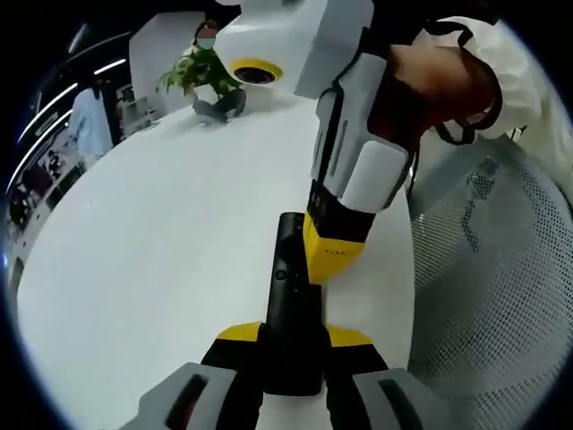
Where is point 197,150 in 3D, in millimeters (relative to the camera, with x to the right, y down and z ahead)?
(-199, -162, 324)

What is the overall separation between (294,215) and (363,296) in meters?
0.09

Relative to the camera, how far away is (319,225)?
0.09m

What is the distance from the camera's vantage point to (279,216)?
0.643ft

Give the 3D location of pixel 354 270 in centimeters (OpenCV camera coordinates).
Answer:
(5.0, 3.4, 15.4)

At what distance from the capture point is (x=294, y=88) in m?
0.09

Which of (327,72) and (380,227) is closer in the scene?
(327,72)

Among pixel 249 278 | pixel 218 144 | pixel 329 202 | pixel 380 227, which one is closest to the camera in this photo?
pixel 329 202

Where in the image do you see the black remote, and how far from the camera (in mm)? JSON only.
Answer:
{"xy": [288, 296], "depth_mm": 121}

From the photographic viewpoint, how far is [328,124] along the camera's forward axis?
9.9cm

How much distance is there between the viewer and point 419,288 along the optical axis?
0.468 ft

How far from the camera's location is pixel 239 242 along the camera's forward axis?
6.83 inches

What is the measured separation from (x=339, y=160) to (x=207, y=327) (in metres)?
0.14

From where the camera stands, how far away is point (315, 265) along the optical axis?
111 mm

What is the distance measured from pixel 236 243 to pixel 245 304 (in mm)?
61

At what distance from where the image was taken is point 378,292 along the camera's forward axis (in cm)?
13.9

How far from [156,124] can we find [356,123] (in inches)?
39.53

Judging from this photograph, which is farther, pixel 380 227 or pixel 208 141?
pixel 208 141
